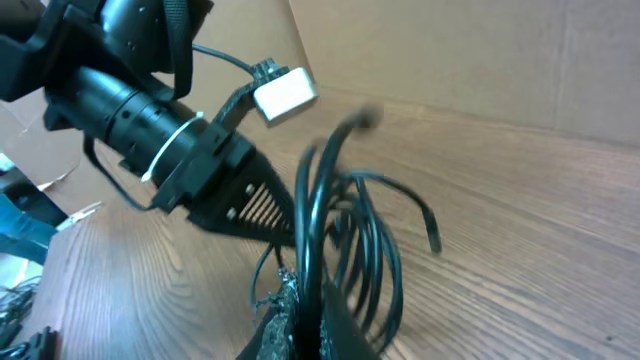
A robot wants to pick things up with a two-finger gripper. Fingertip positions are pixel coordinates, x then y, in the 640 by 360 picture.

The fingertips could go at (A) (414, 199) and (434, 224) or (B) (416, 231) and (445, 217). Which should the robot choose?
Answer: B

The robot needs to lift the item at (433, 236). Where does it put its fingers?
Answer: [[413, 219], [437, 210]]

